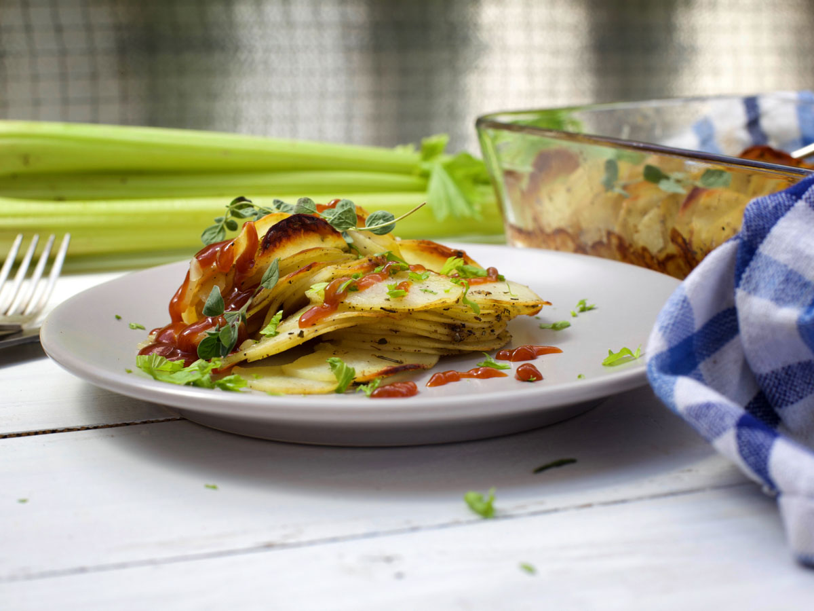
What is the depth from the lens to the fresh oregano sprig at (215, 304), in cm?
59.1
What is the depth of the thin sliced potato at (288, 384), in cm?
51.6
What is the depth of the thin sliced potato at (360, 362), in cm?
55.2
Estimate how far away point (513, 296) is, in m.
0.631
